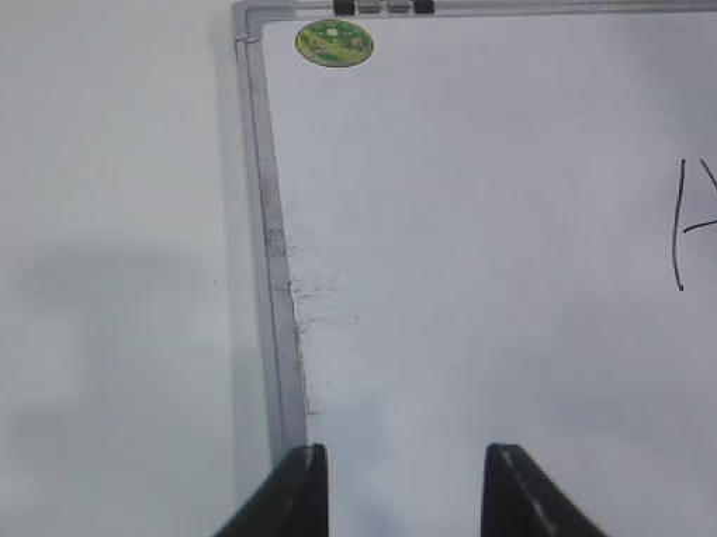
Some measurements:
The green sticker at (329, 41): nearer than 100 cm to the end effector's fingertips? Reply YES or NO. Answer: YES
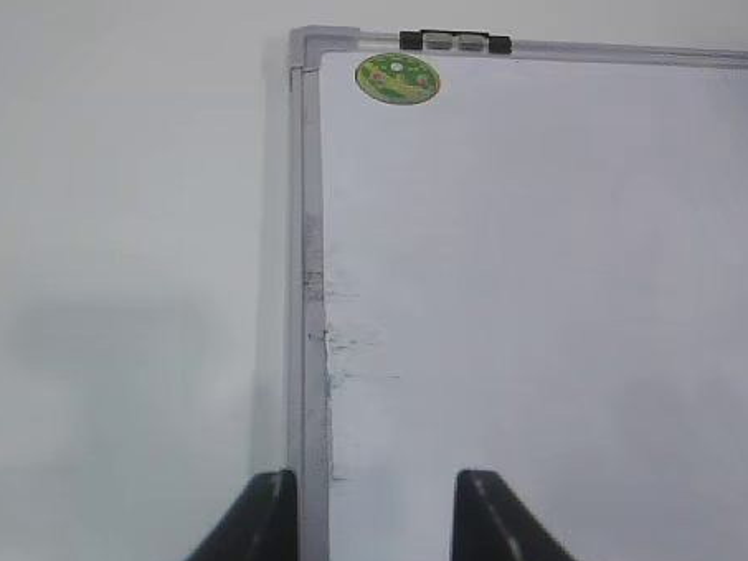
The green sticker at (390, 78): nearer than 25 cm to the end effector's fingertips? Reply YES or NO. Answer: NO
